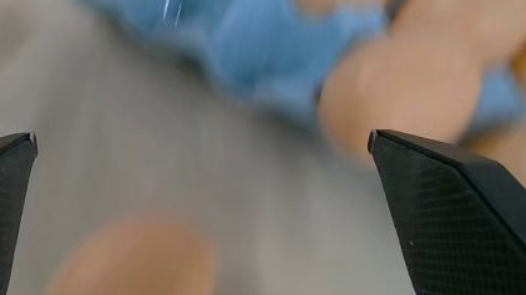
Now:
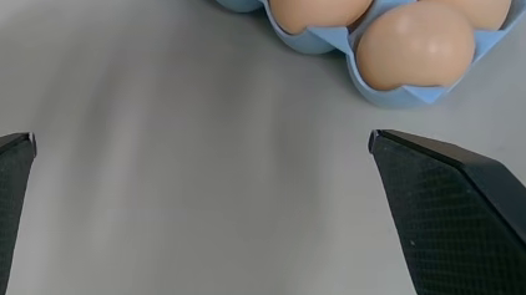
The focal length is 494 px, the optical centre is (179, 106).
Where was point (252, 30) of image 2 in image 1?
[283, 135]
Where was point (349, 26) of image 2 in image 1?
hidden
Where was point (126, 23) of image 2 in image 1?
[106, 132]
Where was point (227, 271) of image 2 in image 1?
out of view
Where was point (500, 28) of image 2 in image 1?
out of view
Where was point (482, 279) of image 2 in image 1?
on the gripper
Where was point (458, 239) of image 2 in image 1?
on the gripper
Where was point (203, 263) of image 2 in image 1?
out of view
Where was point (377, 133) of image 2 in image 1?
on the gripper
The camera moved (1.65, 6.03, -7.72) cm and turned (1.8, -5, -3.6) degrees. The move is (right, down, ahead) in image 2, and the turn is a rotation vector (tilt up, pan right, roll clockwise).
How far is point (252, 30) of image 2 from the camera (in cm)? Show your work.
Match in image 1: (283, 135)
Lens distortion: small
With the camera's turn undone = (283, 135) rotated by (-1.8, 5, 3.6) degrees = (327, 159)
Parallax in y = 159 - 30 = 129 px
Pixels from centre = 159 - 106 = 53 px
Depth = (focal length * move down - pixels from centre * move ahead) / parallax = (494 * 6.03 - 53 * (-7.72)) / 129 = (2978.82 - (-409.16)) / 129 = 3387.98 / 129 = 26.3 cm
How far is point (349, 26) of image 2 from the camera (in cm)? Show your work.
Match in image 1: hidden, so can't triangulate
Estimated depth ≈ 22.3 cm
